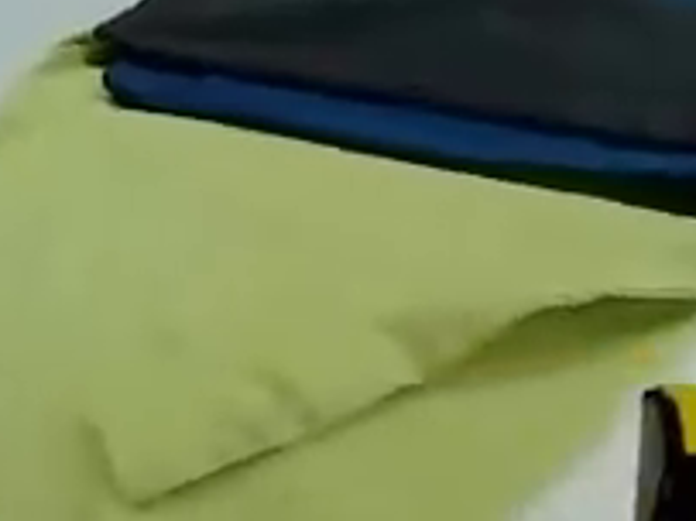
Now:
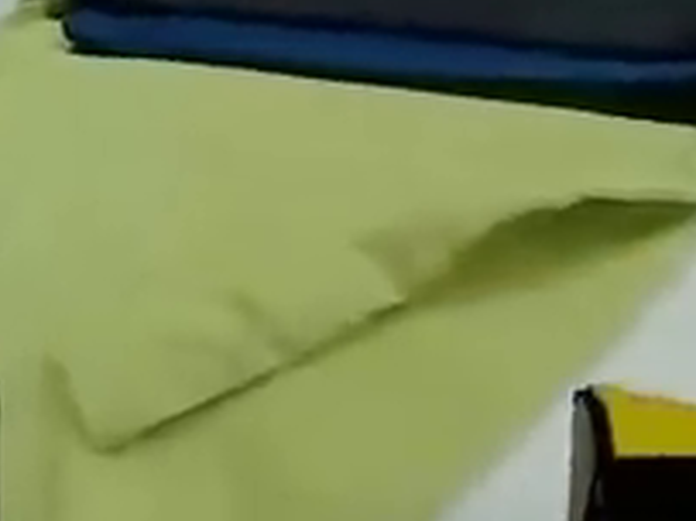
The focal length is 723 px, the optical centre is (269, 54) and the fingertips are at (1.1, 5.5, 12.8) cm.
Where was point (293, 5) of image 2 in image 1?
[332, 73]
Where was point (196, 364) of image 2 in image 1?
[222, 430]
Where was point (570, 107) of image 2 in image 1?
[592, 195]
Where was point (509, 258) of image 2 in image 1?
[522, 346]
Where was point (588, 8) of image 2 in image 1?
[618, 95]
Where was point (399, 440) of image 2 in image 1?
[409, 512]
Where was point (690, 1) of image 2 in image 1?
out of view
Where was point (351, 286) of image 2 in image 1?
[373, 365]
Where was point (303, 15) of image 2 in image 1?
[342, 84]
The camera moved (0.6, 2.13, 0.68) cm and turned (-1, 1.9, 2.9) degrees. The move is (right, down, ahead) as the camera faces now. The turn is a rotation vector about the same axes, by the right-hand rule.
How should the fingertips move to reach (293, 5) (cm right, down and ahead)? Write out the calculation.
Same point in image 1: (332, 73)
Lens distortion: small
Without the rotation = (332, 73) rotated by (1, -1.9, -2.9) degrees = (308, 58)
Shift in y = 58 − 5 = 53 px
Pixels from centre = 58 − 54 = 4 px
Depth = (focal length × move down − pixels from centre × move ahead) ÷ shift = (723 × 2.13 − 4 × 0.68) ÷ 53 = (1539.99 − 2.72) ÷ 53 = 1537.27 ÷ 53 = 29.0 cm
Right of the camera = (x − centre x) × depth ÷ focal length = (293 − 269) × 29.0 ÷ 723 = 1.0 cm
Down from the camera = (y − centre y) × depth ÷ focal length = (5 − 54) × 29.0 ÷ 723 = -2.0 cm
Offset = (right, down, depth) − fingertips = (1.0, -2.0, 29.0) − (1.1, 5.5, 12.8) = (-0.1, -7.5, 16.2) cm
Between the fingers? no
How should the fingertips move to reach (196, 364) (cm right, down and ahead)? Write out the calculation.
Same point in image 1: (222, 430)
Lens distortion: too large to triangulate
Depth ≈ 18.0 cm
Right of the camera ≈ -2.0 cm
Down from the camera ≈ 8.3 cm
Offset = (right, down, depth) − fingertips = (-2.0, 8.3, 18.0) − (1.1, 5.5, 12.8) = (-3.1, 2.8, 5.2) cm
Between the fingers? no
